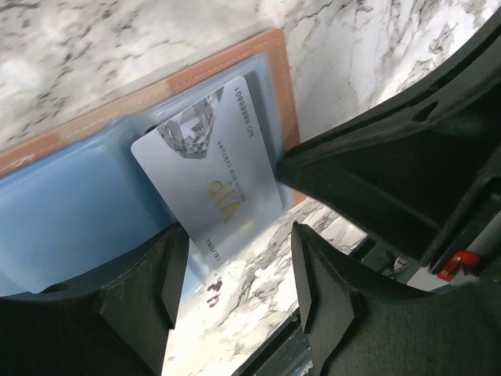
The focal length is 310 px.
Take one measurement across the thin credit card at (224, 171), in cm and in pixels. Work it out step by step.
Real span ≈ 5.4 cm
Opposite edges: (170, 208), (265, 145)
Apparent span = √((265 - 170)² + (208 - 145)²) = 114 px
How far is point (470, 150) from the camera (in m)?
0.099
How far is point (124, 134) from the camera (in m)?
0.113
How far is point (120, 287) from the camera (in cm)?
7.6
